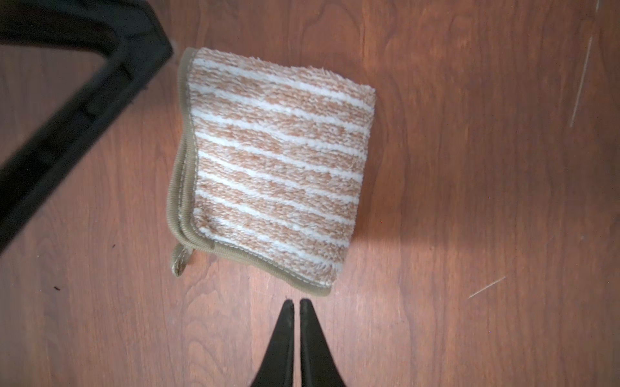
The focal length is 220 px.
(1) Any idea how wide the dishcloth near <265, 184> is? Round it.
Solution: around 14 centimetres
(2) the depth at the dishcloth near <265, 184>? Round it.
Solution: around 15 centimetres
